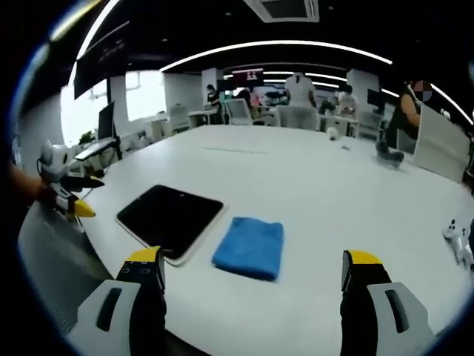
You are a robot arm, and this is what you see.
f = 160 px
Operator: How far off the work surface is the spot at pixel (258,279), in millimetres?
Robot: Its height is 0 mm.
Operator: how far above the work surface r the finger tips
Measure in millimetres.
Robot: The drop is 84 mm.
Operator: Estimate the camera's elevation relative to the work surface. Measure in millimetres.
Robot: It's 195 mm up.
